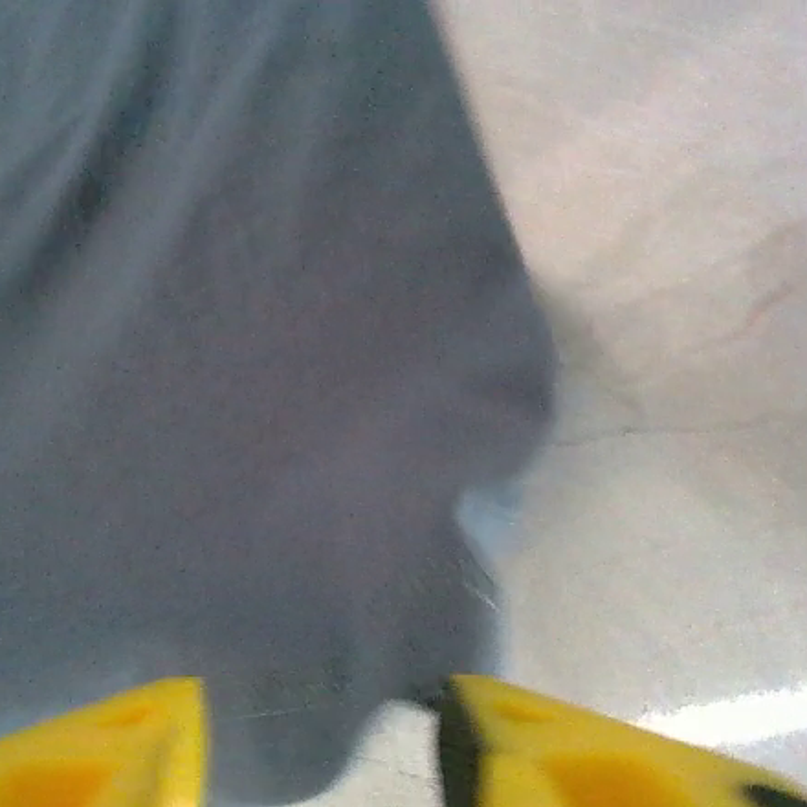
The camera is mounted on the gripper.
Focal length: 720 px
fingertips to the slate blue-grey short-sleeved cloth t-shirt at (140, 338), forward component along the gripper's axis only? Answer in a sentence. Depth-wise, along the approach, the slate blue-grey short-sleeved cloth t-shirt lies in front of the fingers by 161 mm.
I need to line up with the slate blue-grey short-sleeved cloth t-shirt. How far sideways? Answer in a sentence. For the fingers to line up with the slate blue-grey short-sleeved cloth t-shirt, the hand should shift 58 mm left.
